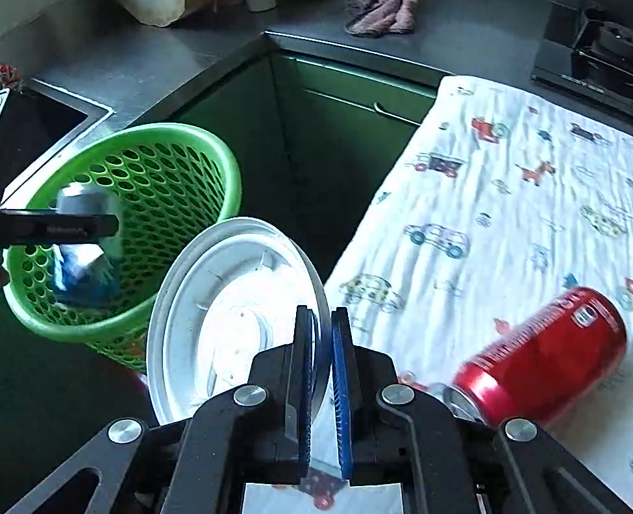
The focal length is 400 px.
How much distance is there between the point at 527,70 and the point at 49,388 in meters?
0.889

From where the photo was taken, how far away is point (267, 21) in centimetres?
63.0

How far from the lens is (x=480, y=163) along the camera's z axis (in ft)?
1.157

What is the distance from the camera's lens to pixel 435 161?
35.9 centimetres

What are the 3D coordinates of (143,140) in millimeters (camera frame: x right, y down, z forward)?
(-205, -134, 425)

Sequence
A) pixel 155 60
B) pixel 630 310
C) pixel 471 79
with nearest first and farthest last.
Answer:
pixel 630 310, pixel 471 79, pixel 155 60

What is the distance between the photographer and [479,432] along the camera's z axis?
0.073 metres

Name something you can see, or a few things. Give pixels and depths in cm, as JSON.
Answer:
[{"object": "car-print tablecloth", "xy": [545, 219], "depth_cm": 30.8}, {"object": "red cola can", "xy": [545, 355], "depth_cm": 18.4}, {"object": "white plastic lid", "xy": [233, 322], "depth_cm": 16.4}]

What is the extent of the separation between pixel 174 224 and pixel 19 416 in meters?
0.423

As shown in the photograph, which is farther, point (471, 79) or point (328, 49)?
point (328, 49)

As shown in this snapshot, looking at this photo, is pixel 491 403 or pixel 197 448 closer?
pixel 197 448

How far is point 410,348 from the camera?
0.259 metres

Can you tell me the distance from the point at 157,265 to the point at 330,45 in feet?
1.407

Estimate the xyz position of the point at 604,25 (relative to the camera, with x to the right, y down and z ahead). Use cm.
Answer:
(51.1, -39.0, 47.7)

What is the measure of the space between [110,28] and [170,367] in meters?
0.920

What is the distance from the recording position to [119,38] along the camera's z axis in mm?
681

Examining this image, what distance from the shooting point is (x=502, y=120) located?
15.06 inches

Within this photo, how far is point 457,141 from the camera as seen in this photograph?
37.1cm
